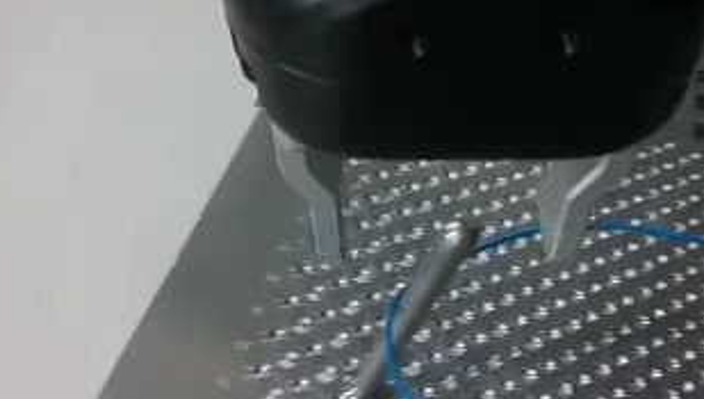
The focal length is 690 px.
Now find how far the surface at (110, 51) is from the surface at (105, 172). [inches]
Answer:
Roughly 3.5 in
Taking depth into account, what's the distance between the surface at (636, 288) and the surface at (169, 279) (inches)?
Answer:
Roughly 10.6 in
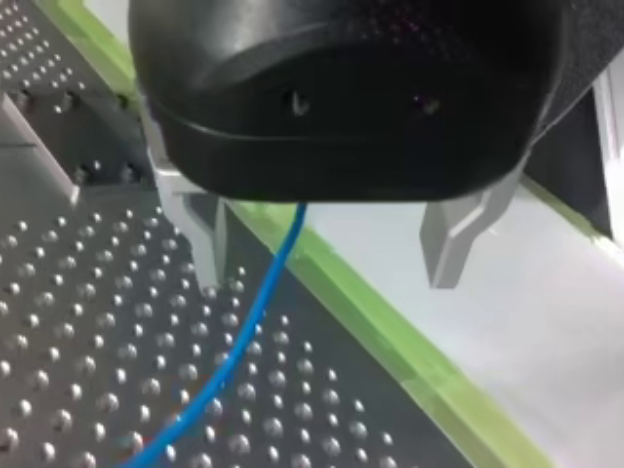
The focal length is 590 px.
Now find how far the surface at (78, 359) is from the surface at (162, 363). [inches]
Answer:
Roughly 1.4 in
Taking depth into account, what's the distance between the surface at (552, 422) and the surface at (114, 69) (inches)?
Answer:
Roughly 15.8 in
